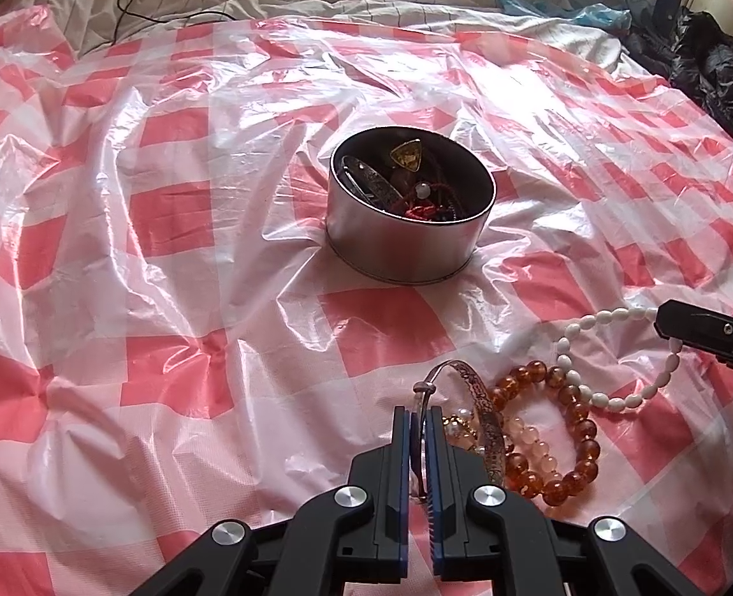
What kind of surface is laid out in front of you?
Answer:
It is a shiny, wrinkled plastic sheet with a red and white checked pattern.
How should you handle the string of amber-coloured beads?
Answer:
Grip it gently and avoid pulling hard.
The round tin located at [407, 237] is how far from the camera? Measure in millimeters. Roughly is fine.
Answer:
Around 196 millimeters.
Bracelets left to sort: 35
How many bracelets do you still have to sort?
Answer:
35 bracelets.
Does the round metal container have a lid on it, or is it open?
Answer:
It is open, with no lid on.
